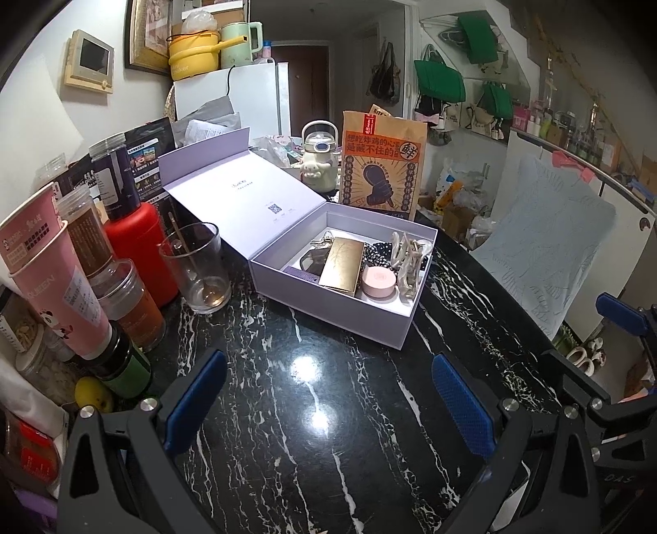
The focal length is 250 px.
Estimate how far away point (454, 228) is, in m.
1.767
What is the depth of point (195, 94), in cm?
74.1
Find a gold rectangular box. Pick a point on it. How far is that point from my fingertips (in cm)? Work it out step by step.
Where the fingertips would meet: pixel (327, 343), depth ≈ 13.1 cm
Gold rectangular box: pixel (341, 273), depth ≈ 31.4 cm
Ahead = object depth - fingertip depth = 31.4 - 13.1 = 18.3 cm
Right of the fingertips ≈ 1.7 cm
Down from the fingertips ≈ -4.0 cm
Straight-line distance = √(ahead² + right² + down²) = √(18.3² + 1.7² + (-4.0)²) = 18.8 cm
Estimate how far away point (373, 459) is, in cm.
19.1
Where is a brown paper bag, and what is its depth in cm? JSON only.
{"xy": [384, 149], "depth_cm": 39.7}
